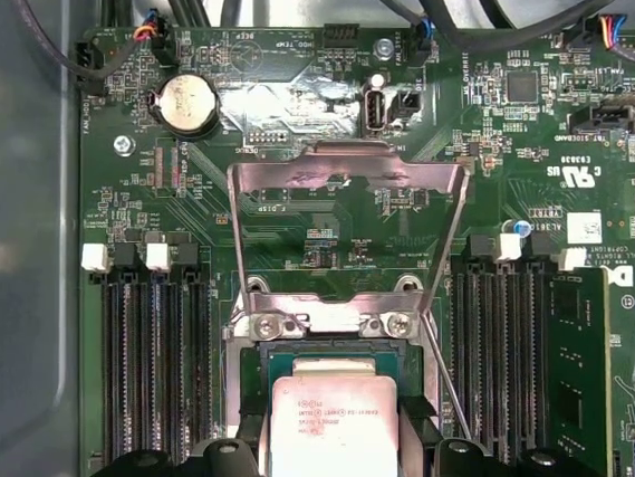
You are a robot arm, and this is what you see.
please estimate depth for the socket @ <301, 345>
approximately 15.4 centimetres
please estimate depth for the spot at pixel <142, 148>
approximately 16.0 centimetres
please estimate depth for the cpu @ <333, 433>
approximately 14.6 centimetres
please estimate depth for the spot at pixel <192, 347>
approximately 15.6 centimetres
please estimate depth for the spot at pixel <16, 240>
approximately 12.7 centimetres
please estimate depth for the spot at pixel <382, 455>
approximately 14.6 centimetres
